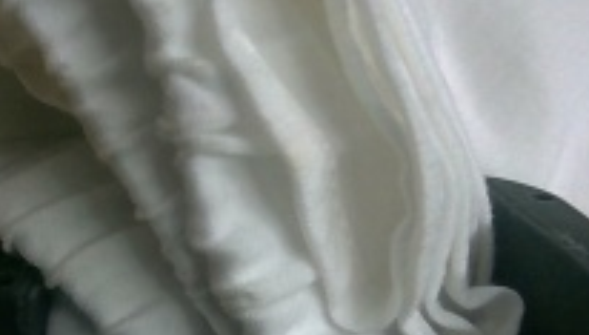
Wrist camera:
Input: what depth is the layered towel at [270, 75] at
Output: ~0.069m
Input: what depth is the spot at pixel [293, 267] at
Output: ~0.071m
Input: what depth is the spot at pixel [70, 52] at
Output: ~0.071m
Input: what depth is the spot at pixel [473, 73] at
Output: ~0.115m
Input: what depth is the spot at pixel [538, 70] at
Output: ~0.122m
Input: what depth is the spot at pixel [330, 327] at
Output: ~0.073m
